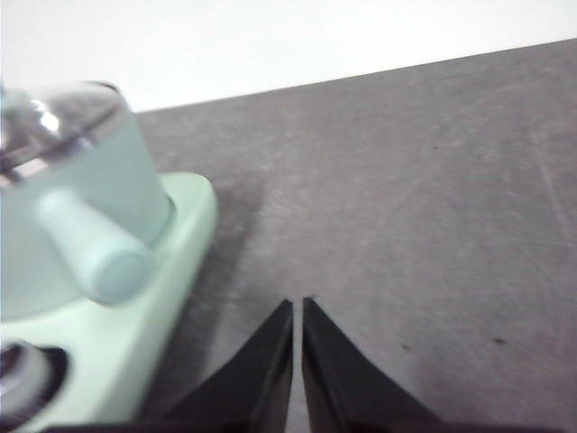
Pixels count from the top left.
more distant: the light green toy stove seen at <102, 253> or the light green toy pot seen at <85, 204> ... the light green toy pot
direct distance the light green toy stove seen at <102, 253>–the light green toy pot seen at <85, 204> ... 2.6 inches
